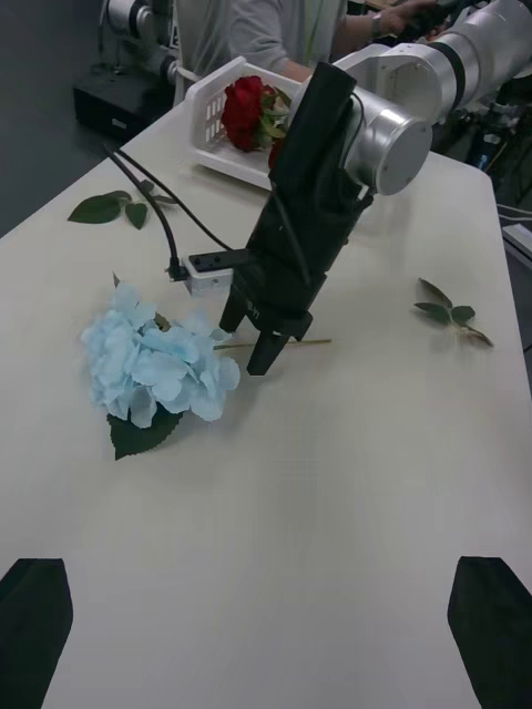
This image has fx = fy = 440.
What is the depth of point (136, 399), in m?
0.40
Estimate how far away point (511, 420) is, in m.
0.55
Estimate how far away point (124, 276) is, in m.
0.56
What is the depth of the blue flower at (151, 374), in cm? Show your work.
True size: about 10.2 cm
Opposite edges: (130, 420), (177, 323)
Size in the image = sqrt((177 - 130)^2 + (420 - 323)^2) = 108 px
Distance from the camera = focal length * true size / size in the image = 440 * 10.2 / 108 = 41.6 cm
